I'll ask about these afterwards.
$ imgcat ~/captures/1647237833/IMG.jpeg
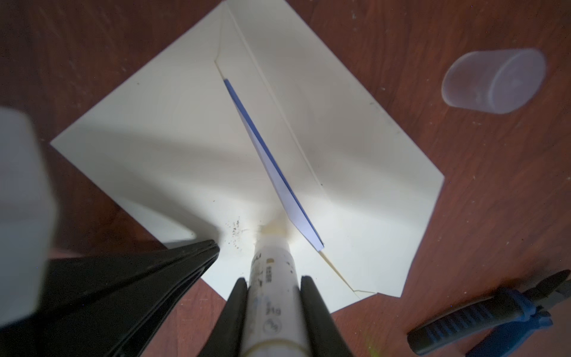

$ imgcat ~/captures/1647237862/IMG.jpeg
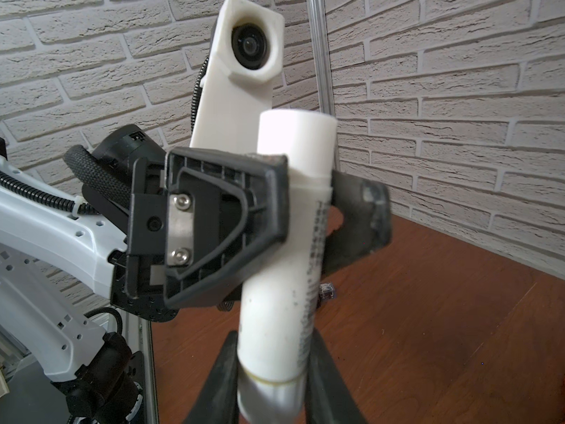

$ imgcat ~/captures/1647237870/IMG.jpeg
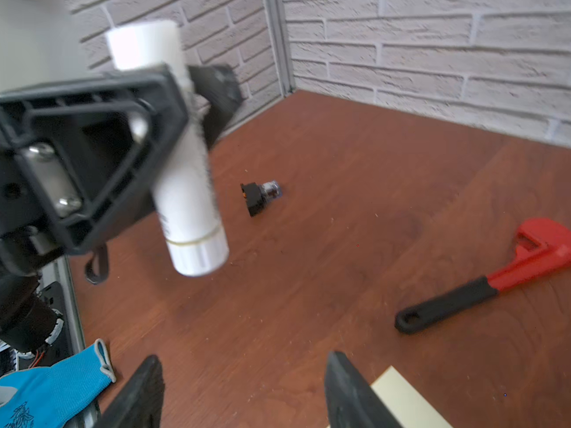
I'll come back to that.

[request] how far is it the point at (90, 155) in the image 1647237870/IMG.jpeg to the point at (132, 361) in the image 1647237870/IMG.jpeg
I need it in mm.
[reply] approx. 350mm
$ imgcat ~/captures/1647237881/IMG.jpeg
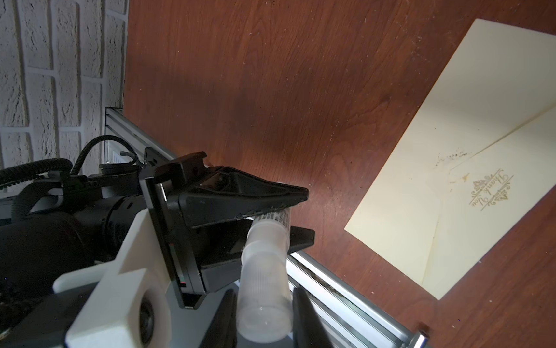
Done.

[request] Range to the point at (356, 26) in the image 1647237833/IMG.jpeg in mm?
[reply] approx. 94mm
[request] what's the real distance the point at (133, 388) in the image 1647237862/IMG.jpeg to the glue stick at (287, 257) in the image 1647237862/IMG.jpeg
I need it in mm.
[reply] approx. 498mm
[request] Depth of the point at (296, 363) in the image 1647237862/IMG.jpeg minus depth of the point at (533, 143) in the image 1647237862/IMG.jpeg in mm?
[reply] approx. -377mm
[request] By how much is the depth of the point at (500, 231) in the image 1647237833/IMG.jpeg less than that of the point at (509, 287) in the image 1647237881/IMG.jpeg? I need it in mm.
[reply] 50mm
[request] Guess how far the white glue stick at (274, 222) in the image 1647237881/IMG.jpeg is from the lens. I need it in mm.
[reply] approx. 131mm
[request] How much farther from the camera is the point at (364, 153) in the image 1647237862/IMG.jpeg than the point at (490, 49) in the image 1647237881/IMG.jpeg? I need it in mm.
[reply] 589mm
